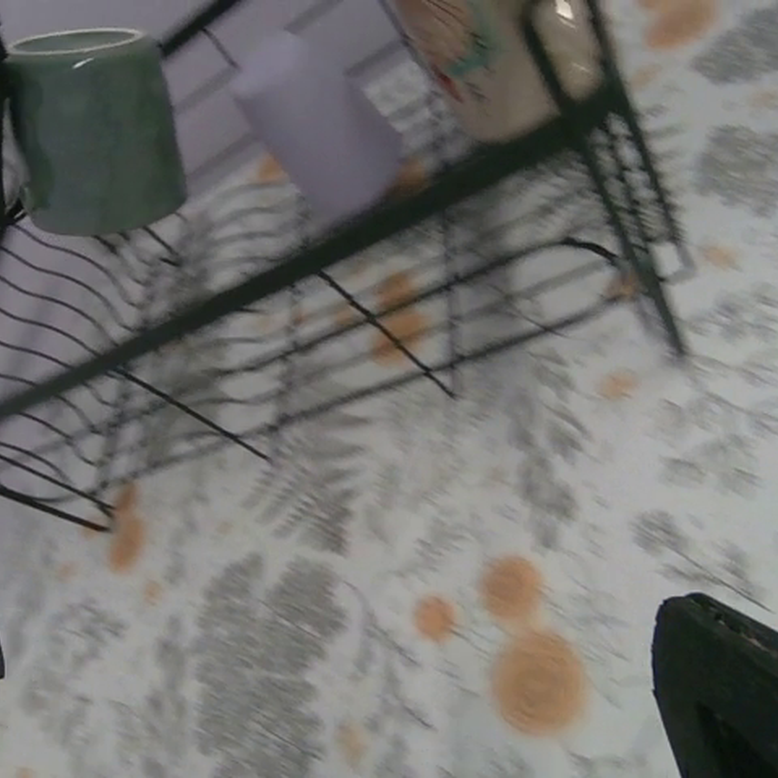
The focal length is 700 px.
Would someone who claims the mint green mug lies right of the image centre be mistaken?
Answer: yes
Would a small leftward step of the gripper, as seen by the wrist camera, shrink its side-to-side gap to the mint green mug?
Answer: yes
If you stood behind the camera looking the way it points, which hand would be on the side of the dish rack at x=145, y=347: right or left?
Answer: left
